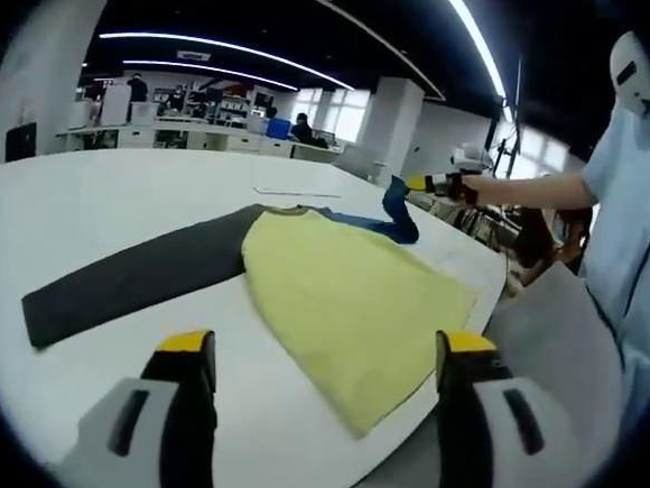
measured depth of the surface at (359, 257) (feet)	1.3
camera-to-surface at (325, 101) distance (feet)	18.0
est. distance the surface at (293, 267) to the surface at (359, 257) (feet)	0.4
